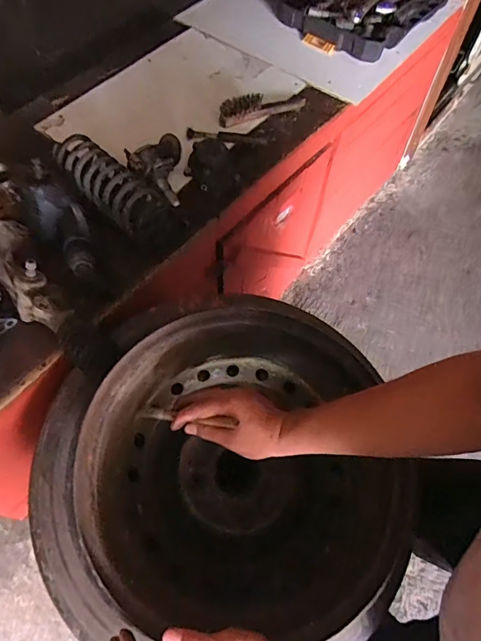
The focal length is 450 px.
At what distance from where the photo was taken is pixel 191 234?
863 millimetres

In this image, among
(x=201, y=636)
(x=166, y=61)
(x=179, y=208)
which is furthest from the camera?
(x=166, y=61)

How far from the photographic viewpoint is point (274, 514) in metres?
0.603

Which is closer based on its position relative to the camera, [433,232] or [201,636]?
[201,636]

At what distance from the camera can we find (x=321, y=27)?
1.096 meters

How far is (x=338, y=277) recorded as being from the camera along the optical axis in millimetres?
1591

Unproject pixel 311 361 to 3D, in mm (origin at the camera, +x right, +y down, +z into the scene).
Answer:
(96, 56, 608)

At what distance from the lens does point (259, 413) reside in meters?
0.511

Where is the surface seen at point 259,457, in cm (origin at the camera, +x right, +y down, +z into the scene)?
(2.2, 16.0, 51.9)

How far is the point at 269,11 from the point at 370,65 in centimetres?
31.0

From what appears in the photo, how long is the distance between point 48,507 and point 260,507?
0.938 feet

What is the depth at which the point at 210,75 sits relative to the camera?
3.504 ft

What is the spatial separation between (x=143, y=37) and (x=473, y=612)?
132.8 centimetres

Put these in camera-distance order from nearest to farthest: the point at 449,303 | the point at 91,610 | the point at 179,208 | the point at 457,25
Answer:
the point at 91,610 → the point at 179,208 → the point at 457,25 → the point at 449,303

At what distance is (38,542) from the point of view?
1.942ft

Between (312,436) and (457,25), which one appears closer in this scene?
(312,436)

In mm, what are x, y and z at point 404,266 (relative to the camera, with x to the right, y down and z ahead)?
(604, -199, 1651)

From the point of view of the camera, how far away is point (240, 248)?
39.58 inches

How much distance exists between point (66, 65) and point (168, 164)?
0.383 m

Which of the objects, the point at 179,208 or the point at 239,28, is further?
the point at 239,28

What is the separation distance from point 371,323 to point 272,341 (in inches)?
39.33

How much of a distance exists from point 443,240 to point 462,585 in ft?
4.865

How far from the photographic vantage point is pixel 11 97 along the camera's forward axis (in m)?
0.939
